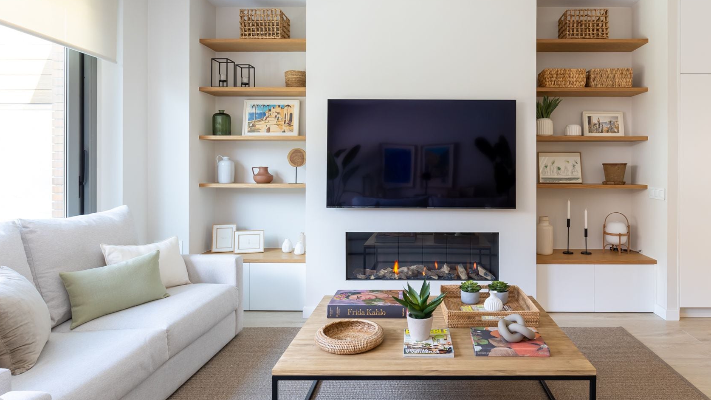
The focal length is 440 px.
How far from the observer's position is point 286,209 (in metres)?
4.01

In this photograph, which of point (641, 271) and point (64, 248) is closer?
point (64, 248)

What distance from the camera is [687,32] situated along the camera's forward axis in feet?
10.4

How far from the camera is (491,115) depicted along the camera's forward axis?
10.6 feet

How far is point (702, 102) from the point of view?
3.18 meters

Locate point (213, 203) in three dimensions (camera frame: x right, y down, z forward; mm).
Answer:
(-1266, 26, 4033)

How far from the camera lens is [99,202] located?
3281mm

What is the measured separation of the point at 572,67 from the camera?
12.5ft

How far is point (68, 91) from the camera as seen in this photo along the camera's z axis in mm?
3096

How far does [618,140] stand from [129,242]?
3.70 metres

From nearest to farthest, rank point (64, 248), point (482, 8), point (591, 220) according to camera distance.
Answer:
point (64, 248), point (482, 8), point (591, 220)

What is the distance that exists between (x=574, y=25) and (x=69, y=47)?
3.74 metres

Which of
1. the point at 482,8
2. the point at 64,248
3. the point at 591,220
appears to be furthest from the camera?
the point at 591,220

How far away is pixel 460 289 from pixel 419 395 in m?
0.58

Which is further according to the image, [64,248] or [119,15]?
[119,15]

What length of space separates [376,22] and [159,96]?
1818 millimetres

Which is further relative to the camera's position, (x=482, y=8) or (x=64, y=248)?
(x=482, y=8)

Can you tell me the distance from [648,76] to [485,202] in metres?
1.75

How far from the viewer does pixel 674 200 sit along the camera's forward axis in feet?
10.6

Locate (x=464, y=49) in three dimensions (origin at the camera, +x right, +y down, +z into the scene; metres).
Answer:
(0.83, -1.14, 3.29)

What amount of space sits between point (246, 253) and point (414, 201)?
1.50 metres

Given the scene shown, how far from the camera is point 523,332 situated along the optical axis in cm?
181

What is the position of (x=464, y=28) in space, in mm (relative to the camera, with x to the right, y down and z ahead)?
(824, -1298, 3279)
